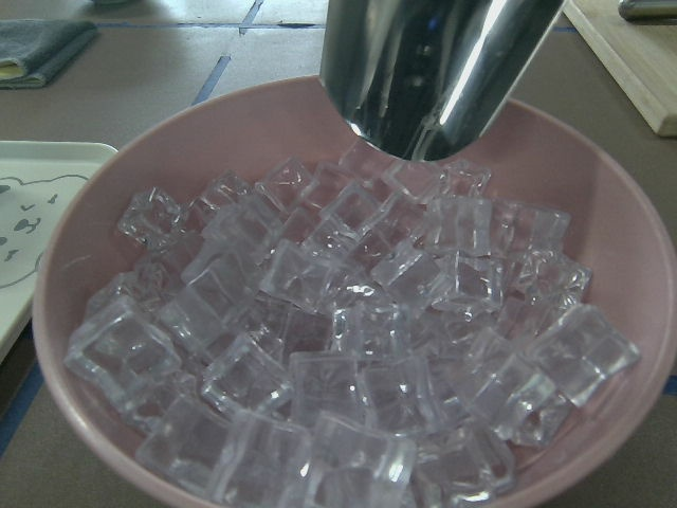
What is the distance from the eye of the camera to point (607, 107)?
38.7 cm

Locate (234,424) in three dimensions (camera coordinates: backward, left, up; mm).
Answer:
(-135, 29, -46)

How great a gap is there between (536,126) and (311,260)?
4.37 inches

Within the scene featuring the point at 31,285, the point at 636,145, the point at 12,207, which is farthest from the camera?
the point at 636,145

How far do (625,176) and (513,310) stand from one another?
6.2cm

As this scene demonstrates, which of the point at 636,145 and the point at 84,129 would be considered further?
the point at 84,129

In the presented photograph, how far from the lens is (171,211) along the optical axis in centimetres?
20.9

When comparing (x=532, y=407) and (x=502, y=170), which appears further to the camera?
(x=502, y=170)

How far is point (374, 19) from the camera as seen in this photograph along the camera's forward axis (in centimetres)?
14.9

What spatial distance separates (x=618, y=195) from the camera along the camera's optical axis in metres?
0.17

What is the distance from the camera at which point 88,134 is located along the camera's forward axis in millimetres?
388

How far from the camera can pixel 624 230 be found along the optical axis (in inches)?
6.72

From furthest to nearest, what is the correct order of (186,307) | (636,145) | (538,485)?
(636,145) > (186,307) > (538,485)

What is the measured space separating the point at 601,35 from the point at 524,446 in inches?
17.01

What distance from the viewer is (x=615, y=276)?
17.0 cm

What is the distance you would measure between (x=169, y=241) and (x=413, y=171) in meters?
0.12

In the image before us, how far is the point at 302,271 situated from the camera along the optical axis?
0.688 ft

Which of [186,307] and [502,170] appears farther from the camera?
[502,170]

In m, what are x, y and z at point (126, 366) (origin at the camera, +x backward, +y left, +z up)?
(-0.145, 0.063, -0.032)

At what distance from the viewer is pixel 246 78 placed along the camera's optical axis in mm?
442

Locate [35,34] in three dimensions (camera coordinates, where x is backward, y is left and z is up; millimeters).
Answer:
(-487, 303, 222)

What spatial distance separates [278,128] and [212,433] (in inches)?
6.09

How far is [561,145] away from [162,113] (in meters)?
0.32
